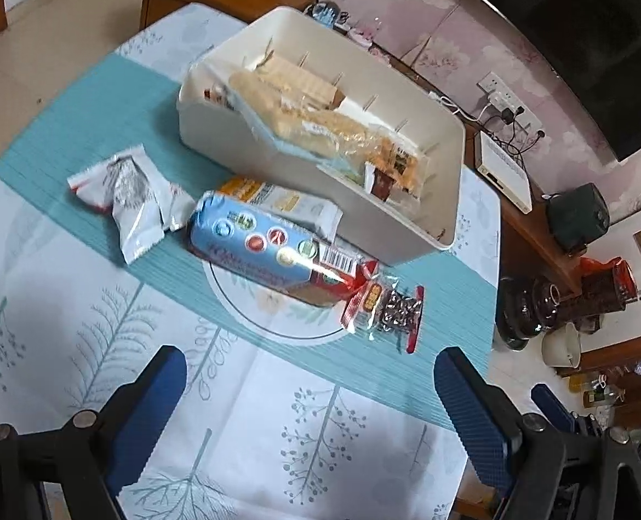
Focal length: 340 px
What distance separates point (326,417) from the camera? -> 300 millimeters
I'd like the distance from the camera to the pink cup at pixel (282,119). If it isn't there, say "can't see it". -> can't see it
